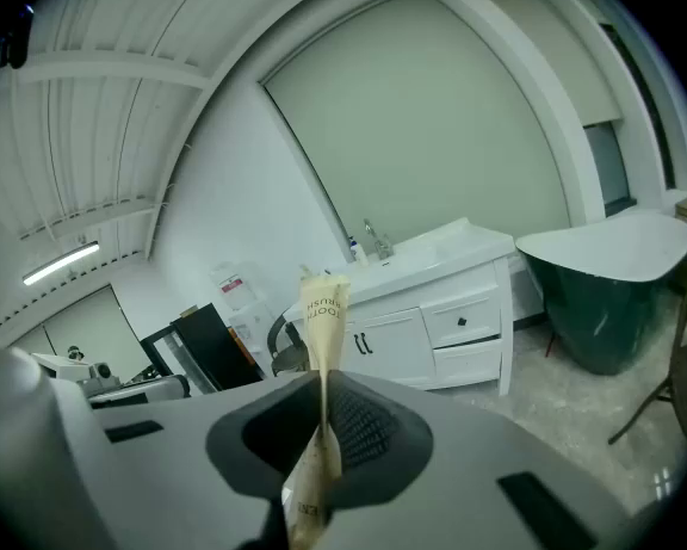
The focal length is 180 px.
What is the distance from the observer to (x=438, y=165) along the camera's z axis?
950mm

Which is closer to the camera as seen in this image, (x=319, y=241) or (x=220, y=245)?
(x=319, y=241)

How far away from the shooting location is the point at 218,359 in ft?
3.525

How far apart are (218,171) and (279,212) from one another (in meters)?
0.831

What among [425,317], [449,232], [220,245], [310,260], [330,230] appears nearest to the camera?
[425,317]

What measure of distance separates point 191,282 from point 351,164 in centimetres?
267.6

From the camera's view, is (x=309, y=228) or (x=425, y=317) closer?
(x=425, y=317)

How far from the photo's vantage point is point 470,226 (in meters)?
0.848

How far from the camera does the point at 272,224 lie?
131.1 centimetres

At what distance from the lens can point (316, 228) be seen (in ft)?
3.920

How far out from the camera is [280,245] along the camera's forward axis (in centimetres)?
135.0

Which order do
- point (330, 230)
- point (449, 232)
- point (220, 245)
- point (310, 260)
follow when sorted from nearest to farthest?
point (449, 232), point (330, 230), point (310, 260), point (220, 245)

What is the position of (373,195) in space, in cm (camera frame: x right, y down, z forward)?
(20.6, -53.2, 114.5)

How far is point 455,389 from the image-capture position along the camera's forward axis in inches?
31.54

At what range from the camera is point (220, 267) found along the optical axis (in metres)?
1.469

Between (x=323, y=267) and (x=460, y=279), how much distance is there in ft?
2.960

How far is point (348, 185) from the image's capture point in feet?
3.858

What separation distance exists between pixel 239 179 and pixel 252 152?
26.0cm

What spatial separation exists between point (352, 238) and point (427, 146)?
2.452 feet

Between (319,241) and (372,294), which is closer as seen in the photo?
(372,294)

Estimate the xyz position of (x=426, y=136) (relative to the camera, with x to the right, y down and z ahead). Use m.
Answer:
(0.515, -0.845, 0.907)

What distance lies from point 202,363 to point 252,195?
4.295ft

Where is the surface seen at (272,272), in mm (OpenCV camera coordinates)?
(-613, -23, 1487)
